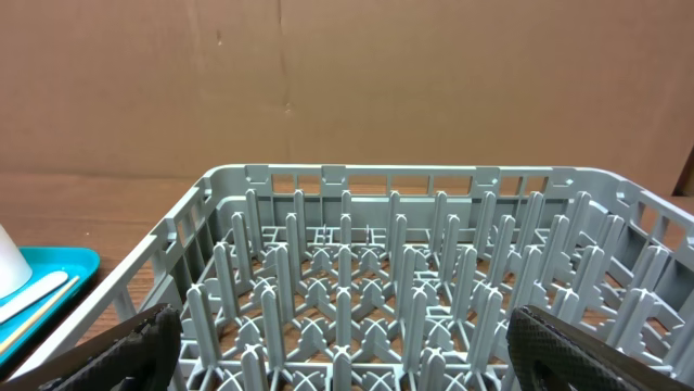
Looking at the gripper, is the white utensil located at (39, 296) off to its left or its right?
Left
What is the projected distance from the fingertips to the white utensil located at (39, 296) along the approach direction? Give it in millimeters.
Roughly 207 millimeters
